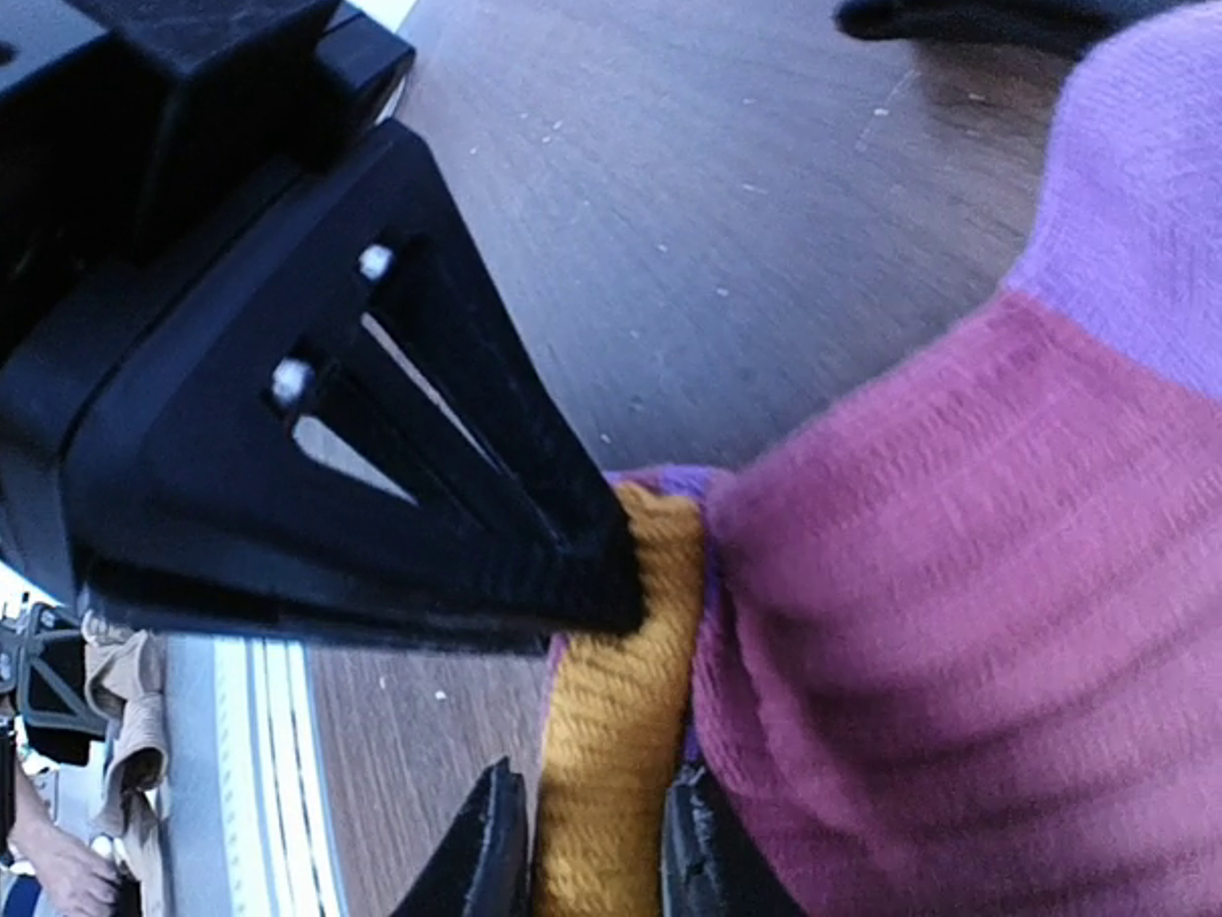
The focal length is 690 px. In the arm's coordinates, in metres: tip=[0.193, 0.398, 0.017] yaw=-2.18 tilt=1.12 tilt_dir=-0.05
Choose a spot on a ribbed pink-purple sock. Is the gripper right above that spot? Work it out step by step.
Ribbed pink-purple sock: at (959, 654)
Where the gripper would land: (595, 794)
Error right in the image ≈ 0.054 m
Error up in the image ≈ 0.014 m
Image right, in the arm's axes = (cos(yaw), sin(yaw)) = (cos(-2.18), sin(-2.18)) = (-0.572, -0.820)
Image up, in the arm's axes = (-sin(yaw), cos(yaw)) = (0.820, -0.572)
Move = error right * image right + error up * image up = 0.054 * (-0.572, -0.820) + 0.014 * (0.820, -0.572) = (-0.019, -0.052) m
Goal = tip + move = (0.193, 0.398) + (-0.019, -0.052) = (0.174, 0.346) m
Length of the move = sqrt((-0.019)^2 + (-0.052)^2) = 0.055 m
Lined up (within 0.02 m)? 0.055 >= 0.02, so no
